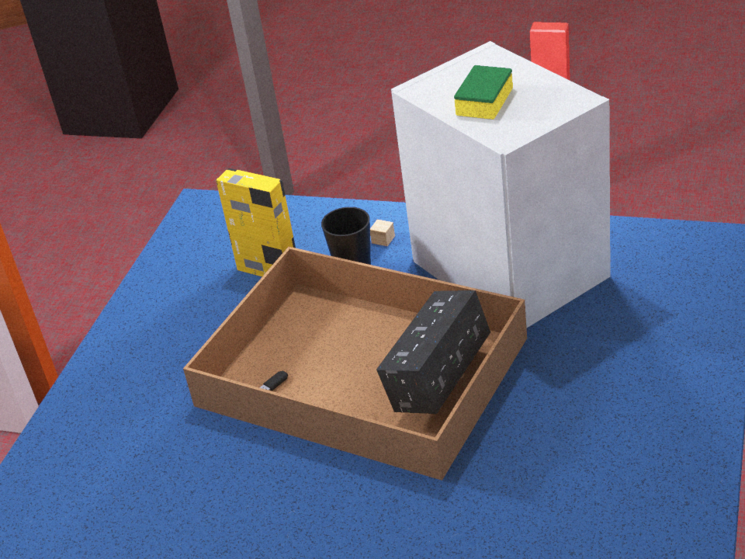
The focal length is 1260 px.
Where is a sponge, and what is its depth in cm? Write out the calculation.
Location: (483, 92)
Opposite edges: (457, 89), (508, 94)
Size in pixels = sqrt((508 - 457)**2 + (94 - 89)**2) = 51 px
True size ~ 7.4 cm
Distance from the camera = focal length * true size / size in pixels = 1260 * 7.4 / 51 = 182.8 cm
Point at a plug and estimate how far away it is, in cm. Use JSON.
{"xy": [275, 380], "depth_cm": 184.0}
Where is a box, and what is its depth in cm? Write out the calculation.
Location: (434, 352)
Opposite edges: (393, 409), (476, 296)
Size in pixels = sqrt((476 - 393)**2 + (409 - 296)**2) = 140 px
True size ~ 20.5 cm
Distance from the camera = focal length * true size / size in pixels = 1260 * 20.5 / 140 = 184.5 cm
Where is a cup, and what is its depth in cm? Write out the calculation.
Location: (348, 234)
Opposite edges: (324, 236), (369, 235)
Size in pixels = sqrt((369 - 324)**2 + (236 - 235)**2) = 45 px
True size ~ 7.0 cm
Distance from the camera = focal length * true size / size in pixels = 1260 * 7.0 / 45 = 196.0 cm
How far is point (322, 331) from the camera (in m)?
1.930
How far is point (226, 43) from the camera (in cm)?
466.5
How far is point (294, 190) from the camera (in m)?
3.850
